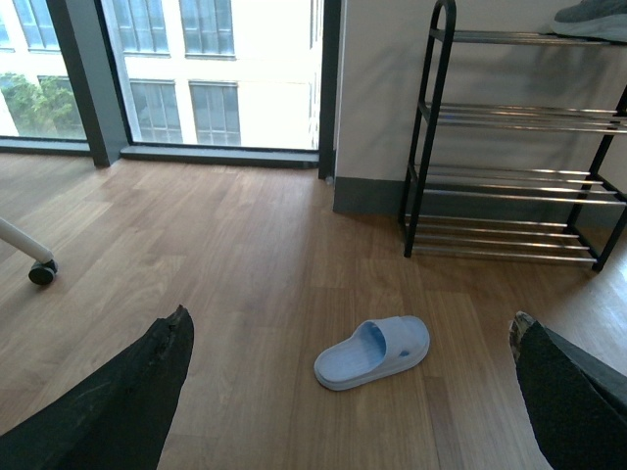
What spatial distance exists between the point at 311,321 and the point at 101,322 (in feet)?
1.402

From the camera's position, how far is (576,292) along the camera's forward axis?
34.30 inches

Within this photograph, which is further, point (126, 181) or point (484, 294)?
point (126, 181)

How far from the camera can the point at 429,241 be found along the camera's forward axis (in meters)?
1.046

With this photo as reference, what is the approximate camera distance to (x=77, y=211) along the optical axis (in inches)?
47.56

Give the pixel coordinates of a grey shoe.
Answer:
(593, 20)

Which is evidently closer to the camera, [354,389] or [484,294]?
[354,389]

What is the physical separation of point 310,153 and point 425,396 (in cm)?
116.1

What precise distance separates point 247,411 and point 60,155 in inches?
60.56

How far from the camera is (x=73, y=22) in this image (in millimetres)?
1346

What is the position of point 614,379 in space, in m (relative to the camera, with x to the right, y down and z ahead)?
(0.058, 0.027, 0.074)

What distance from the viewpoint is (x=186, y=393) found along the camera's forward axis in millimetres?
654

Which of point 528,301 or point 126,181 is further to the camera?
point 126,181

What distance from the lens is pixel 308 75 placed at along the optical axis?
1.675m

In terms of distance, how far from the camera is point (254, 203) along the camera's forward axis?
1243mm

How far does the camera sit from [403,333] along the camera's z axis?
28.01 inches

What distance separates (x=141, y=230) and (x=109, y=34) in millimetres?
905

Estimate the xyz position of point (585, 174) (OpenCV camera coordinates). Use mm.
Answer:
(784, -188, 1112)
